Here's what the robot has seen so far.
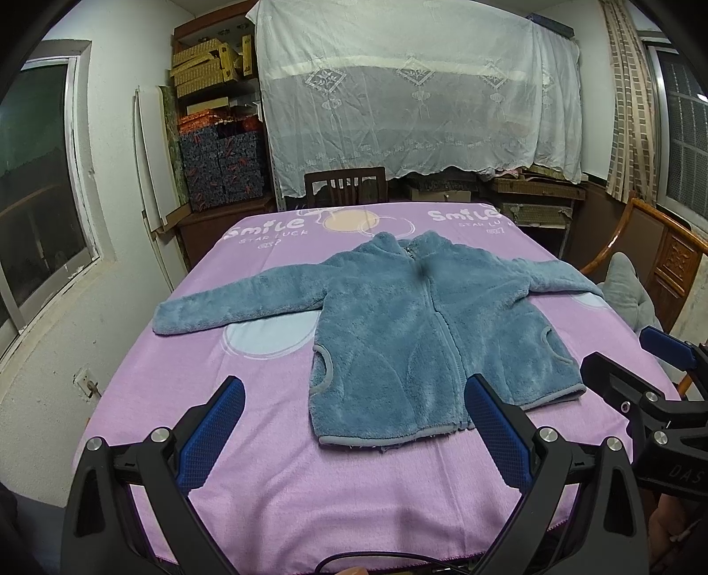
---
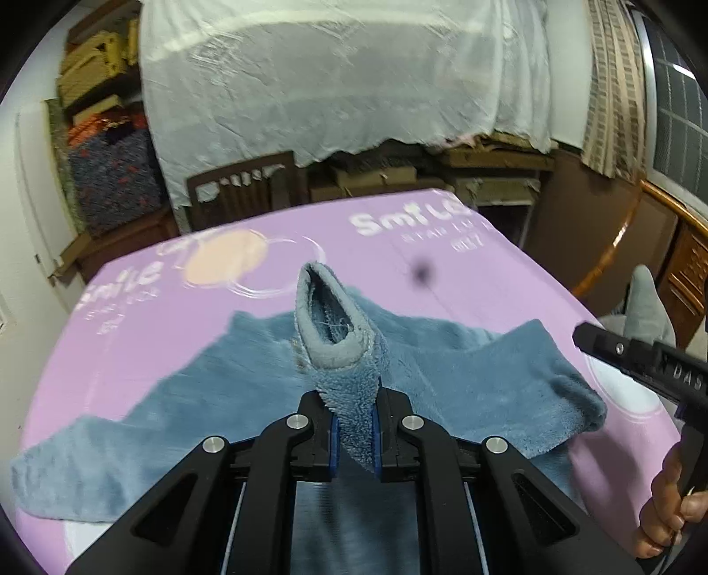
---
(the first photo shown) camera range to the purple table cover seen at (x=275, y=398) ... 11 inches
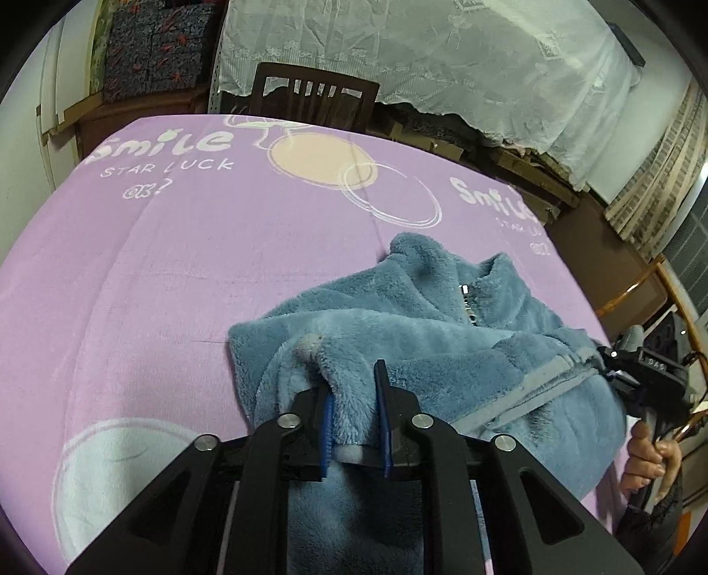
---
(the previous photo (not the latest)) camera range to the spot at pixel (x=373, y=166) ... 41 inches
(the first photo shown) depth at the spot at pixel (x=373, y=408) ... 10 inches
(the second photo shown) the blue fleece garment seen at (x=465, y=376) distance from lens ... 7 inches
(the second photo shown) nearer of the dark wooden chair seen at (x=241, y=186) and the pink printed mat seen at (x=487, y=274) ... The pink printed mat
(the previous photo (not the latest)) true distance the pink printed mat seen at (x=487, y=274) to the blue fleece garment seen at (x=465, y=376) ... 9 inches
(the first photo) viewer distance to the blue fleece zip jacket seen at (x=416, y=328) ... 13 inches
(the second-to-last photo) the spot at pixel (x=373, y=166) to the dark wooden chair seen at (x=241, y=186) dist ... 22 inches
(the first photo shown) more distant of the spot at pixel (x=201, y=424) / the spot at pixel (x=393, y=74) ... The spot at pixel (x=393, y=74)
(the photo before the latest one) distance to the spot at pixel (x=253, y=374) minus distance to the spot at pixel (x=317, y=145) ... -27 inches
